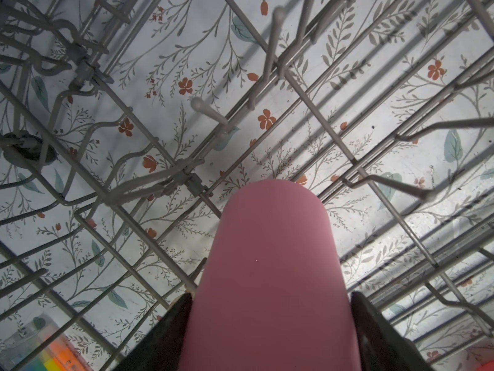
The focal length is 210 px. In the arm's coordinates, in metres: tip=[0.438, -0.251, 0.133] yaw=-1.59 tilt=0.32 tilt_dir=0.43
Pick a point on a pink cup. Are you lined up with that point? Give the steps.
Pink cup: at (275, 256)
Where the gripper would land: (285, 218)
Offset right in the image ≈ 0.003 m
Offset up in the image ≈ 0.026 m (as if seen from straight overhead; perspective puts the point's pixel below the landing spot)
Image right, in the arm's axes = (cos(yaw), sin(yaw)) = (cos(-1.59), sin(-1.59)) = (-0.019, -1.000)
Image up, in the arm's axes = (-sin(yaw), cos(yaw)) = (1.000, -0.019)
Move = offset right · image right + offset up · image up = 0.003 · (-0.019, -1.000) + 0.026 · (1.000, -0.019) = (0.026, -0.003) m
New position = tip + move = (0.438, -0.251) + (0.026, -0.003) = (0.464, -0.254) m
Length of the move = √(0.026² + (-0.003)²) = 0.026 m
Lined up (within 0.02 m)? 0.026 ≥ 0.02, so no
